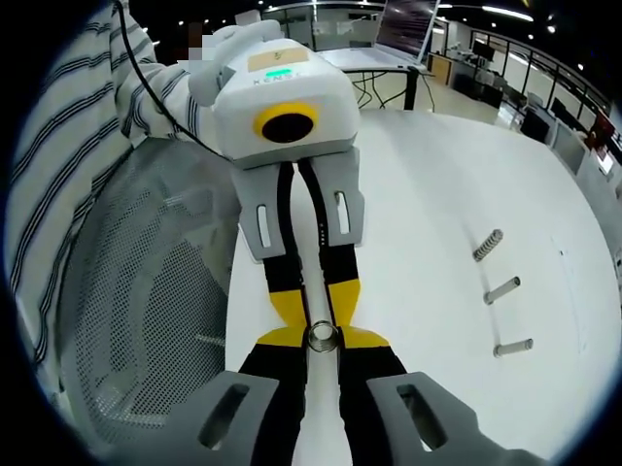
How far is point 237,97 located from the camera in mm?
61

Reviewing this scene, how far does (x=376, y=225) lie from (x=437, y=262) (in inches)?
3.60

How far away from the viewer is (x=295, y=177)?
12.73 inches

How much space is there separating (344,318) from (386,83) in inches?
140.80

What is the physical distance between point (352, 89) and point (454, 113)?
3.23m

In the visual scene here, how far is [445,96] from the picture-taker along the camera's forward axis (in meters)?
2.49

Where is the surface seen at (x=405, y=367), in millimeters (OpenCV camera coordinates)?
(86, 129, 162)

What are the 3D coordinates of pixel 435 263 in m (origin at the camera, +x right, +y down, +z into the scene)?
(0.140, 0.032, 0.219)

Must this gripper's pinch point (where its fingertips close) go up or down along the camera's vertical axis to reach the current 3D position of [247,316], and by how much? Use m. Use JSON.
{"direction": "down", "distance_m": 0.027}

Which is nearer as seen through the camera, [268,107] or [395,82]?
[268,107]

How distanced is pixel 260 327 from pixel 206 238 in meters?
0.15

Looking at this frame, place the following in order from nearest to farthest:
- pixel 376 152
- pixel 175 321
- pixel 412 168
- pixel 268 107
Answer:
pixel 268 107
pixel 175 321
pixel 412 168
pixel 376 152

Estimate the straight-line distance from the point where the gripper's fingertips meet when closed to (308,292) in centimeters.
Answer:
9.3

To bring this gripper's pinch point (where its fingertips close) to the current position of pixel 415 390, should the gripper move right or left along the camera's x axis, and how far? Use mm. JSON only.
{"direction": "right", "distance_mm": 26}

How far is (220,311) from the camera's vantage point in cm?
23.7

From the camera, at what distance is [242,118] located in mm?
69

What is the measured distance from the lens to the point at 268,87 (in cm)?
6.0

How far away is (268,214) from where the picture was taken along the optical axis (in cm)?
12.4

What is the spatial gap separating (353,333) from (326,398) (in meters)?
0.12

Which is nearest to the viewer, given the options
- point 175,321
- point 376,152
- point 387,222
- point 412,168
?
point 175,321

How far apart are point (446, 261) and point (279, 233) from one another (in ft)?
0.68

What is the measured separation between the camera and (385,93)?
7.005ft

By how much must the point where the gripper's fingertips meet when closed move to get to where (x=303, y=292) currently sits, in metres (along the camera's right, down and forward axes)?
(-0.014, -0.026, 0.003)

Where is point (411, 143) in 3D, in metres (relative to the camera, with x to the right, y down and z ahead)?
(0.188, -0.193, 0.360)

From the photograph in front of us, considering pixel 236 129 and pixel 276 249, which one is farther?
pixel 276 249

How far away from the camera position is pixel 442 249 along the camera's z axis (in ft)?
0.75
